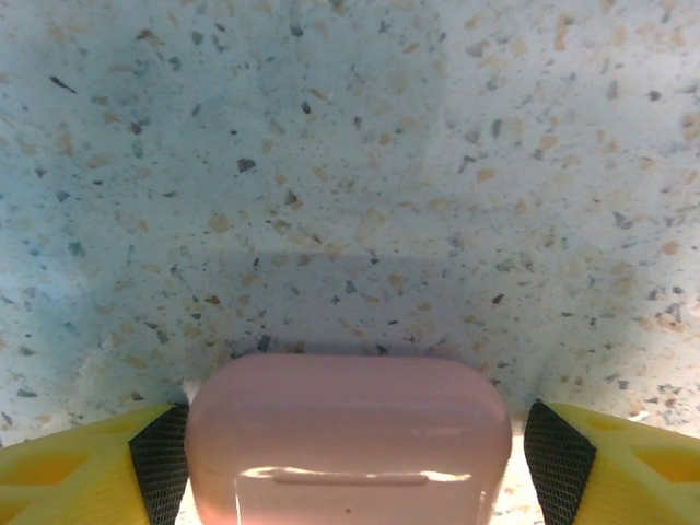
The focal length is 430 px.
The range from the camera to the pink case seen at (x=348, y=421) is 7.3 centimeters.
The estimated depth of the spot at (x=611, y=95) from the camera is 6.8 centimeters.
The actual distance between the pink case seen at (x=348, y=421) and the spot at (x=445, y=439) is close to 1.7 centimeters.
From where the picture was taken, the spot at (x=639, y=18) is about 6.4 centimeters away.
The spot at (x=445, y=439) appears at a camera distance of 7.4 centimeters.
